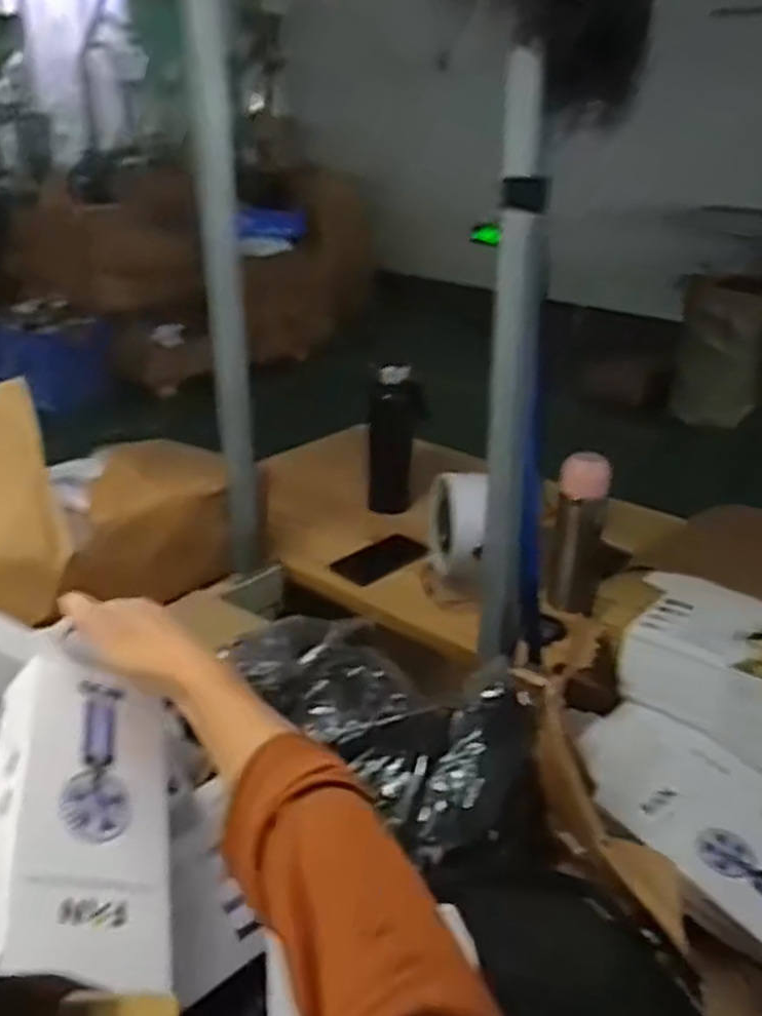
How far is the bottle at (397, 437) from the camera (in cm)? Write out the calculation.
Opposite edges: (401, 364), (387, 514)
Real size parallel to the image plane ≈ 26.2 cm
Size in the image = √((401 − 387)² + (514 − 364)²) = 151 px
Focal length ≈ 820 px
Distance from the camera = focal length × real size ÷ size in the image = 820 × 26.2 ÷ 151 = 142.3 cm
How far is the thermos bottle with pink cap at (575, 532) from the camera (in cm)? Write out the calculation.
Opposite edges: (588, 451), (566, 612)
Real size parallel to the image plane ≈ 22.1 cm
Size in the image = √((588 − 566)² + (612 − 451)²) = 162 px
Distance from the camera = focal length × real size ÷ size in the image = 820 × 22.1 ÷ 162 = 111.9 cm
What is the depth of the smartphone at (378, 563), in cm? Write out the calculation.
Opposite edges: (329, 567), (428, 549)
Real size parallel to the image plane ≈ 16.1 cm
Size in the image = √((428 − 329)² + (567 − 549)²) = 101 px
Distance from the camera = focal length × real size ÷ size in the image = 820 × 16.1 ÷ 101 = 130.7 cm
